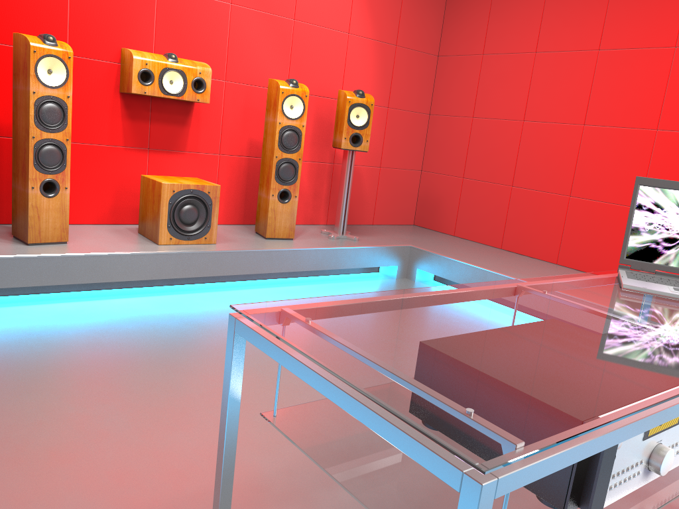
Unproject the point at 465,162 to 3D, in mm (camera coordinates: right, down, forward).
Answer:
(1058, -775, 4926)

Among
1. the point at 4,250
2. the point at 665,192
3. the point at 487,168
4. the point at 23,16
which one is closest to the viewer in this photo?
the point at 665,192

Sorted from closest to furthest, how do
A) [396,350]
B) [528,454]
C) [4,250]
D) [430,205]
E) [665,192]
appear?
1. [528,454]
2. [396,350]
3. [665,192]
4. [4,250]
5. [430,205]

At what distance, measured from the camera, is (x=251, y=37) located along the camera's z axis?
406cm

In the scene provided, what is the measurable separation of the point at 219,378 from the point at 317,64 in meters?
2.87

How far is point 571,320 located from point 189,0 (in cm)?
343

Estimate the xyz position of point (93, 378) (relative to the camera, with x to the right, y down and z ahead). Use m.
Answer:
(-0.91, 0.46, 2.18)

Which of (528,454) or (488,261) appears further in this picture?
(488,261)

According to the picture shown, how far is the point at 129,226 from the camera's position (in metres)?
3.78

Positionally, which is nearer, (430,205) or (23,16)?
(23,16)

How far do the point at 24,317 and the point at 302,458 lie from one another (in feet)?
5.38

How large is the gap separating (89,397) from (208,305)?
119cm

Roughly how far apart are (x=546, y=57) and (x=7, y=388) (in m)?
3.98

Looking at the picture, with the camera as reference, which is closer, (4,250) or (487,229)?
(4,250)

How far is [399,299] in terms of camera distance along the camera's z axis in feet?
3.81

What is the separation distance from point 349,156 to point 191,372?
89.5 inches

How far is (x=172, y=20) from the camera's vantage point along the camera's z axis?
3.71m

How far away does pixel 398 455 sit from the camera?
3.24 feet

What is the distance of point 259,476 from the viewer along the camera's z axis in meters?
1.71

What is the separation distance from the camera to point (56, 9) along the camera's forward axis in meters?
3.32

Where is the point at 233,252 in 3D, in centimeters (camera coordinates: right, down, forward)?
(-62, -1, 346)

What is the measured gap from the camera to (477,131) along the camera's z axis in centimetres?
482

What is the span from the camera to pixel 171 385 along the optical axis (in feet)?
7.24
